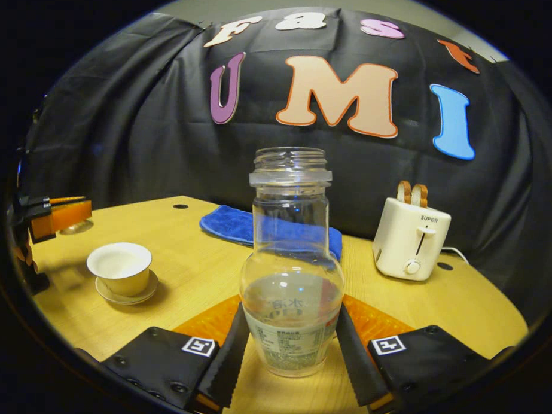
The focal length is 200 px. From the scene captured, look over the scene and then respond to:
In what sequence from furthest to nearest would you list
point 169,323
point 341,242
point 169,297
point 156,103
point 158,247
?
point 156,103
point 341,242
point 158,247
point 169,297
point 169,323

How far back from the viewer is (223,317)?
100 mm

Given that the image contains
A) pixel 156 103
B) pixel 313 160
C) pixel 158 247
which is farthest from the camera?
pixel 156 103

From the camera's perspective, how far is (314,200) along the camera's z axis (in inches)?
3.54

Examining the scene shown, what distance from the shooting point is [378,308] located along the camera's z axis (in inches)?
8.91

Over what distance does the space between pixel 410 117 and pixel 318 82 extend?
1.075ft

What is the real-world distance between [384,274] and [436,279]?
15.2 cm

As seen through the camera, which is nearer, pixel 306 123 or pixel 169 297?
pixel 169 297

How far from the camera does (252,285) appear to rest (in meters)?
0.095

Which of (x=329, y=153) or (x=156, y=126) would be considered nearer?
(x=329, y=153)

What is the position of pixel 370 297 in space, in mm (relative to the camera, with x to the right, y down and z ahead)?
(157, 174, 261)

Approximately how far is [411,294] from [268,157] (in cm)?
37.0

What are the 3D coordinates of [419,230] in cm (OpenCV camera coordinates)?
(26.4, 4.7, 27.8)

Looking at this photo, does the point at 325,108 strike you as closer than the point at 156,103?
Yes

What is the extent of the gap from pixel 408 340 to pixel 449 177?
616 mm

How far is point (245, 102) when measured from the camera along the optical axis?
61.4cm

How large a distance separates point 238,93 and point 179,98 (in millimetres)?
427

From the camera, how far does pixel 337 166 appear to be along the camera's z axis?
0.551 metres

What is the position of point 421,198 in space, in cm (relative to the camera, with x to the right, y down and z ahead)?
(33.8, -2.6, 35.0)

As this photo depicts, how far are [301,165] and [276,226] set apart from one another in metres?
0.035

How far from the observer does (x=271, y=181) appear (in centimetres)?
8.9

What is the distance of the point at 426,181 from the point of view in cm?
44.5

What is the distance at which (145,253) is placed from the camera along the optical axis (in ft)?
0.671
